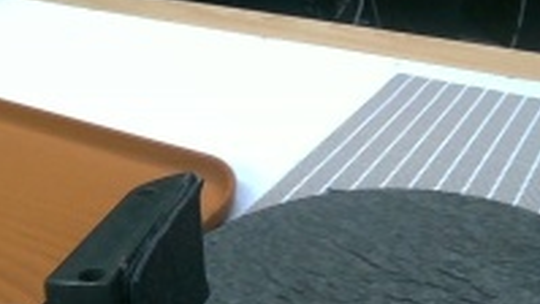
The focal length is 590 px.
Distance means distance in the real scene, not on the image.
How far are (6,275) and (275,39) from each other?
327 millimetres

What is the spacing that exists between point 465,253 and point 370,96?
0.175m

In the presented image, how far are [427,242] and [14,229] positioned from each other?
19.5 cm

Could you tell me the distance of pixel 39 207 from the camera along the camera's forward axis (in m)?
0.308

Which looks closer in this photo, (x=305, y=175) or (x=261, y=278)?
(x=261, y=278)

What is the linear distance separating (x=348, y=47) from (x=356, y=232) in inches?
11.42

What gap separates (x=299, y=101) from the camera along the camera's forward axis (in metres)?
0.384

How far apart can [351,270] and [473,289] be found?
4.7cm

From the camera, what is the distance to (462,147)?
1.041 feet

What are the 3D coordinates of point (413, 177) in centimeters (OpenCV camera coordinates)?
(7.4, 1.3, 29.7)

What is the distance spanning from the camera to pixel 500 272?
0.213 metres

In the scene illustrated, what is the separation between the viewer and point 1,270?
0.270 meters

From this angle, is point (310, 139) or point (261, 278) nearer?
point (261, 278)

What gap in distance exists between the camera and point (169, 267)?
8.6 centimetres

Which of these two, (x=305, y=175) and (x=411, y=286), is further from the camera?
(x=305, y=175)

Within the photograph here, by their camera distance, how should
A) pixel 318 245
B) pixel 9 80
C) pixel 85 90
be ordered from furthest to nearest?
pixel 9 80, pixel 85 90, pixel 318 245

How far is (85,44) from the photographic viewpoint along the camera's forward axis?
50.8 cm

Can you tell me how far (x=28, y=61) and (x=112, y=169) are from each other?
204 millimetres

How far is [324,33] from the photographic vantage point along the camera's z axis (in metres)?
0.535

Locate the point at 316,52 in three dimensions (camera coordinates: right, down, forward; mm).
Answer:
(36, -74, 450)

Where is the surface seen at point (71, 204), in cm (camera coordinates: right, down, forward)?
(-9.8, 2.7, 30.6)

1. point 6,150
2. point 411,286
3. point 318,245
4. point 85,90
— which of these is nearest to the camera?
point 411,286

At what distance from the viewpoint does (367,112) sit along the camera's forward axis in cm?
36.3
